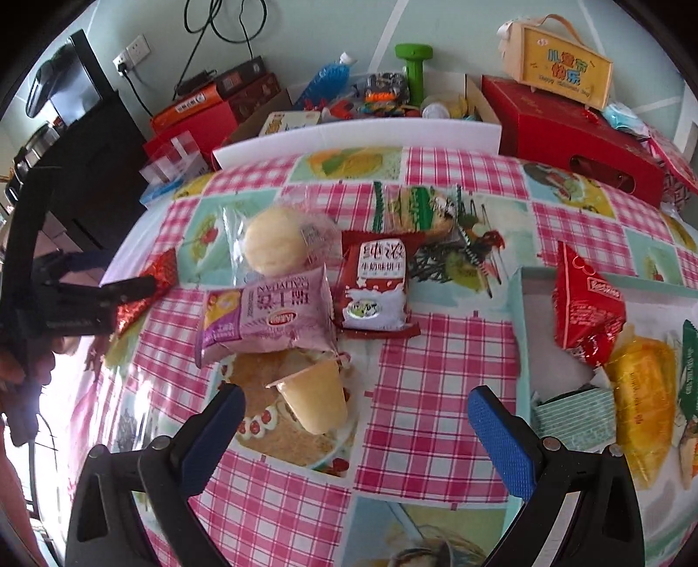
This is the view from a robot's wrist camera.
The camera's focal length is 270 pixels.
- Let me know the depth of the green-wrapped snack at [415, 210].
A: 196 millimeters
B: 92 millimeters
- A
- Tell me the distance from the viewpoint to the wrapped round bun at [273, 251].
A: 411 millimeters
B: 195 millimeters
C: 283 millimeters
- B
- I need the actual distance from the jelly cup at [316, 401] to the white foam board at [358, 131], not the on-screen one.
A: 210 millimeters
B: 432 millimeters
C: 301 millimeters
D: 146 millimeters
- C
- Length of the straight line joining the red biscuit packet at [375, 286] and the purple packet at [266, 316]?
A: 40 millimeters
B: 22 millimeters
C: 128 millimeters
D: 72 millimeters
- D
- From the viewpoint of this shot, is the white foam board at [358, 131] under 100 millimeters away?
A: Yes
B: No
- B
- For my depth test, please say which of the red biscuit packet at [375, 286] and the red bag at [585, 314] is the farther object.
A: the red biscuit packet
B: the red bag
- A
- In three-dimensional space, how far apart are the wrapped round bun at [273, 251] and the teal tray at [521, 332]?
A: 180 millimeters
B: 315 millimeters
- A
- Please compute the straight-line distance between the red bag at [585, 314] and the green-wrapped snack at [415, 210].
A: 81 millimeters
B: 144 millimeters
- B
